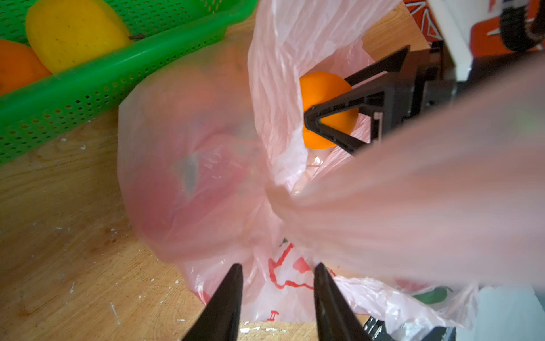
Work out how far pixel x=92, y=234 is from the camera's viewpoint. 7.4 inches
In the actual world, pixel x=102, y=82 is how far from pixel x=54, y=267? 6.6 inches
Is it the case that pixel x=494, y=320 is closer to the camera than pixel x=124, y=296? no
